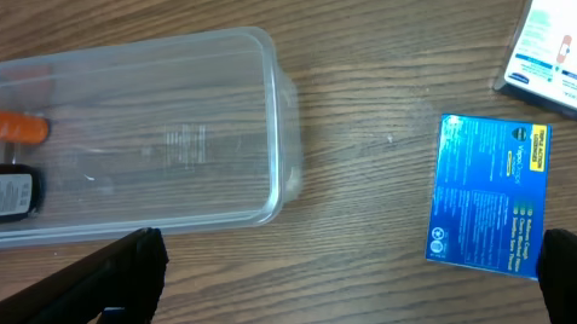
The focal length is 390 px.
- Need to know: does aligning with the container at (168, 155) require a leftward move of the jaws? (yes/no)
- yes
- How far is the container at (168, 155) from me, looking through this camera?
- about 14.5 inches
